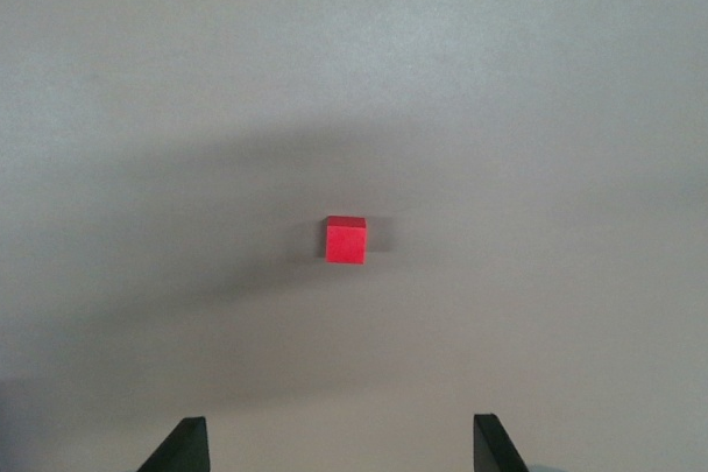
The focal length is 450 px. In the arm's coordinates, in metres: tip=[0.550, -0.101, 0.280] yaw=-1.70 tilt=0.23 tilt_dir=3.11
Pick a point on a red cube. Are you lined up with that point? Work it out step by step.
Red cube: pixel (344, 240)
Where the gripper would land: (349, 231)
Error right in the image ≈ -0.006 m
Error up in the image ≈ -0.008 m
Image right, in the arm's axes = (cos(yaw), sin(yaw)) = (cos(-1.70), sin(-1.70)) = (-0.129, -0.992)
Image up, in the arm's axes = (-sin(yaw), cos(yaw)) = (0.992, -0.129)
Move = error right × image right + error up × image up = -0.006 × (-0.129, -0.992) + (-0.008) × (0.992, -0.129) = (-0.007, 0.007) m
New position = tip + move = (0.550, -0.101) + (-0.007, 0.007) = (0.543, -0.094) m
Distance to move = √((-0.007)² + 0.007²) = 0.010 m
Lined up (within 0.02 m)? 0.010 < 0.02, so yes
